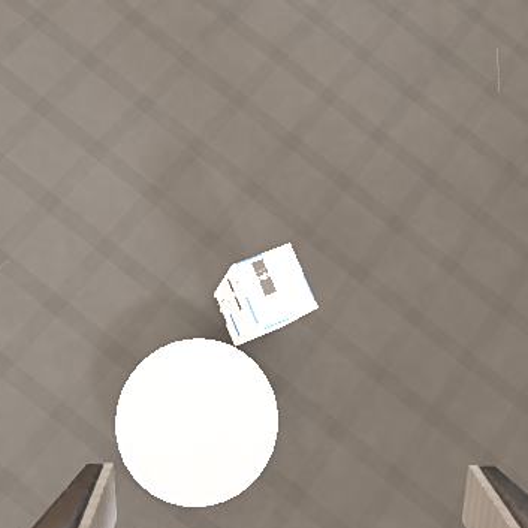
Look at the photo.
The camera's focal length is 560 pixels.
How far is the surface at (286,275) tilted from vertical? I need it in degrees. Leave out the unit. 90
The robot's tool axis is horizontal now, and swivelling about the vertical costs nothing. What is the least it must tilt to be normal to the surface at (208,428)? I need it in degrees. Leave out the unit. 90
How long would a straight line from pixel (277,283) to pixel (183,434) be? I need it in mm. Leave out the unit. 108
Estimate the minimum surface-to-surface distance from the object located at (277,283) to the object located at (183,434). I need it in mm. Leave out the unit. 5
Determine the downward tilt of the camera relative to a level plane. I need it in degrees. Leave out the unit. 72
